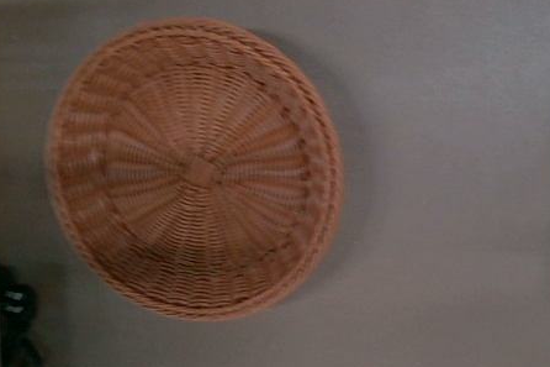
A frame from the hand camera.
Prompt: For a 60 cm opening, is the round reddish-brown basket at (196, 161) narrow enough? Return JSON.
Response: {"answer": true}

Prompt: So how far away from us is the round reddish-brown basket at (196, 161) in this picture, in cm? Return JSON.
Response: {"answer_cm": 49.9}

